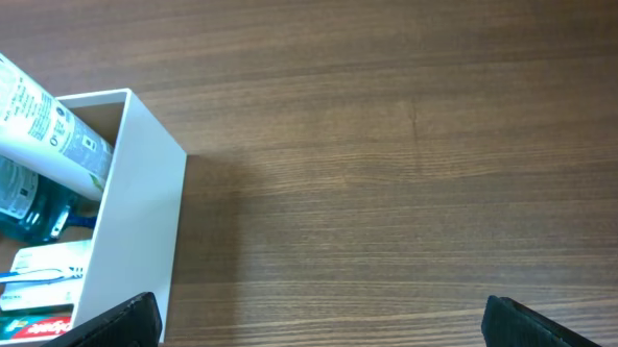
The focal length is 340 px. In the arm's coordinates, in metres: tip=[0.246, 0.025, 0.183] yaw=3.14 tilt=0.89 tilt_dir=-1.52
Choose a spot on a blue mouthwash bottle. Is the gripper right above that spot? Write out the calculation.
Blue mouthwash bottle: at (37, 202)
Spot straight below the gripper: (346, 339)
Gap right in the picture ≈ -0.275 m
Gap up in the picture ≈ 0.109 m
Picture right, in the arm's axes = (cos(yaw), sin(yaw)) = (cos(3.14), sin(3.14)) = (-1.000, 0.002)
Picture up, in the arm's axes = (-sin(yaw), cos(yaw)) = (-0.002, -1.000)
Move = gap right × picture right + gap up × picture up = -0.275 × (-1.000, 0.002) + 0.109 × (-0.002, -1.000) = (0.275, -0.110) m
Goal = tip + move = (0.246, 0.025) + (0.275, -0.110) = (0.521, -0.085) m
Length of the move = √(0.275² + (-0.110)²) = 0.296 m
Lined up (within 0.02 m)? 0.296 ≥ 0.02, so no
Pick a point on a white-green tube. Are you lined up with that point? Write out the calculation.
White-green tube: at (48, 141)
Spot straight below the gripper: (346, 339)
Gap right in the picture ≈ -0.207 m
Gap up in the picture ≈ 0.123 m
Picture right, in the arm's axes = (cos(yaw), sin(yaw)) = (cos(3.14), sin(3.14)) = (-1.000, 0.002)
Picture up, in the arm's axes = (-sin(yaw), cos(yaw)) = (-0.002, -1.000)
Move = gap right × picture right + gap up × picture up = -0.207 × (-1.000, 0.002) + 0.123 × (-0.002, -1.000) = (0.207, -0.123) m
Goal = tip + move = (0.246, 0.025) + (0.207, -0.123) = (0.453, -0.098) m
Length of the move = √(0.207² + (-0.123)²) = 0.241 m
Lined up (within 0.02 m)? 0.241 ≥ 0.02, so no
